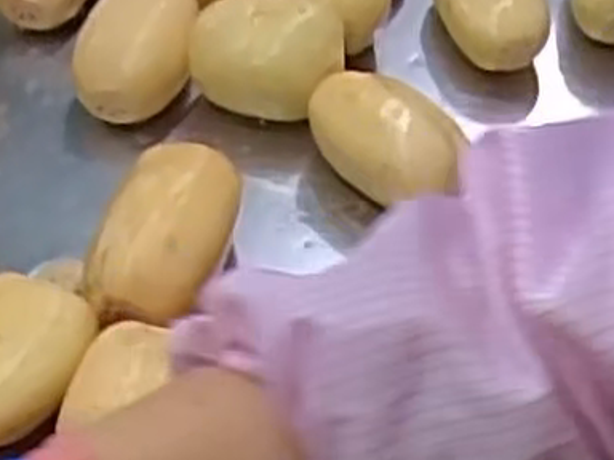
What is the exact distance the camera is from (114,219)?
2.062ft

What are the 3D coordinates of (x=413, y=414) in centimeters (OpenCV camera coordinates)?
(3.1, 5.4, 34.7)

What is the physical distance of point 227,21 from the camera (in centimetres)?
75.5

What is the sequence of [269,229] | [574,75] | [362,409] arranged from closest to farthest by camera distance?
[362,409] < [269,229] < [574,75]

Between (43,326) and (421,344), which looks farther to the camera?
(43,326)

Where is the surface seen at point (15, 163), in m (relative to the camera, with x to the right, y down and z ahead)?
(-0.184, -0.042, 0.754)

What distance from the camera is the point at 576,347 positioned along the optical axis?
34.0 centimetres

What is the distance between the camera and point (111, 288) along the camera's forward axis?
62.7 cm

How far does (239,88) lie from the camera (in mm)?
766

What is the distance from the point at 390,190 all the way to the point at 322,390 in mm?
382

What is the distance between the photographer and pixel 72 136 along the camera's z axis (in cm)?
78.2

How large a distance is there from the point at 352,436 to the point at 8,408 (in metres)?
0.29

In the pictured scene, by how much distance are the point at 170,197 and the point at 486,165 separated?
26.3 centimetres

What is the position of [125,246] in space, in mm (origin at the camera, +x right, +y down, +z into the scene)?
(-95, 9, 620)

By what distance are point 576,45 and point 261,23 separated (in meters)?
0.22

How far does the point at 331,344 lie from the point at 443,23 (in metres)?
0.50

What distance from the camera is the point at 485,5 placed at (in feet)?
2.57

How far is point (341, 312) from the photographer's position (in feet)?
1.16

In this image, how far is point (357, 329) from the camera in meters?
0.35

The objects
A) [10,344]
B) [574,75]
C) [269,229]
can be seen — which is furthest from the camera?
[574,75]

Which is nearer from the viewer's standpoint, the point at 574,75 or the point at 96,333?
the point at 96,333

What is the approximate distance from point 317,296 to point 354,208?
1.225ft

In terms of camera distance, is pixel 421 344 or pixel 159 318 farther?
pixel 159 318
